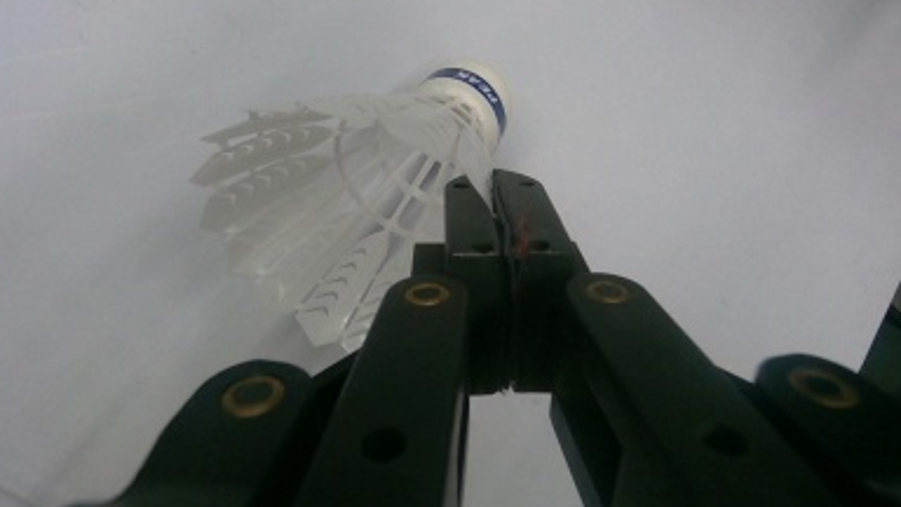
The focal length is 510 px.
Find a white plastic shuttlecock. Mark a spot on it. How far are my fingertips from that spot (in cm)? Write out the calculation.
Where the fingertips would meet: pixel (485, 224), depth ≈ 10.8 cm
White plastic shuttlecock: pixel (329, 170), depth ≈ 14.4 cm
Ahead = object depth − fingertip depth = 14.4 − 10.8 = 3.6 cm
Right of the fingertips ≈ -4.2 cm
Down from the fingertips ≈ -1.7 cm
Distance = √(ahead² + right² + down²) = √(3.6² + (-4.2)² + (-1.7)²) = 5.8 cm
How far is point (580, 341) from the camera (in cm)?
7.4
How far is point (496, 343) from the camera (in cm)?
8.8
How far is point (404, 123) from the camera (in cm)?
13.6
